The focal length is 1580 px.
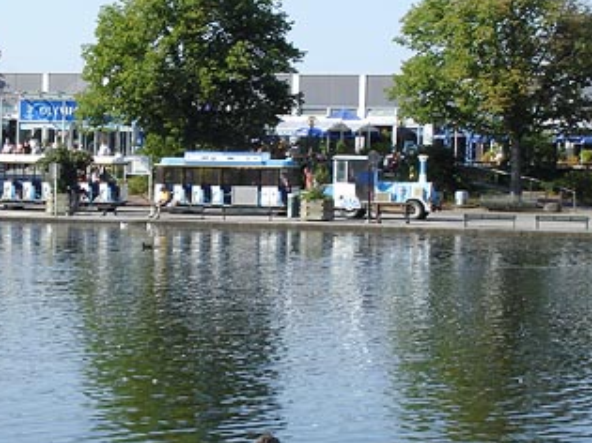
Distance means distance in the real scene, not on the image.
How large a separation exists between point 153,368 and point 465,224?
36807 millimetres

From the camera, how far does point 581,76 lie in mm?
73019

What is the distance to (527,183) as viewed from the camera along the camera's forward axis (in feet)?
260

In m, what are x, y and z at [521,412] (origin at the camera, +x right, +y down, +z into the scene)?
(2.95, 2.50, 20.94)

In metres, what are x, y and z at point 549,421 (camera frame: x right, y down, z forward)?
(3.22, 2.55, 20.35)

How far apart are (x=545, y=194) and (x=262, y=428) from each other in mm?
59009

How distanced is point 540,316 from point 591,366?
6.53 m

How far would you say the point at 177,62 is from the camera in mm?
73182

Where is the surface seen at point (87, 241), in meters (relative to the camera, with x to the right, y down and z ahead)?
(-6.66, 0.63, 50.27)

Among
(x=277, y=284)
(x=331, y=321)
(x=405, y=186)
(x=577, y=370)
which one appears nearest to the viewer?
(x=577, y=370)

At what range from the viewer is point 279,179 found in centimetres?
6484

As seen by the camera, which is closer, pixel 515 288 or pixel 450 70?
pixel 515 288

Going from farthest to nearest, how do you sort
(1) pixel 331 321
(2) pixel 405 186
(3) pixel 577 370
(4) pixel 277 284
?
(2) pixel 405 186, (4) pixel 277 284, (1) pixel 331 321, (3) pixel 577 370

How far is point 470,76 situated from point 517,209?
6.38 meters

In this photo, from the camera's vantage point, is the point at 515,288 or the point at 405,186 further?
the point at 405,186

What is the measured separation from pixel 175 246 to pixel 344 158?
16762mm

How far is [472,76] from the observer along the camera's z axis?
7183 centimetres

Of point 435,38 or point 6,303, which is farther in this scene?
point 435,38

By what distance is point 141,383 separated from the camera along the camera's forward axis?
22215mm

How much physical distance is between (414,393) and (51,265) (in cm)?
2027

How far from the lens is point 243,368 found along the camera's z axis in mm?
23965

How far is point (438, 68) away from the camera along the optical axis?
7337 centimetres

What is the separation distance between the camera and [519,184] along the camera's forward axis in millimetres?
72786
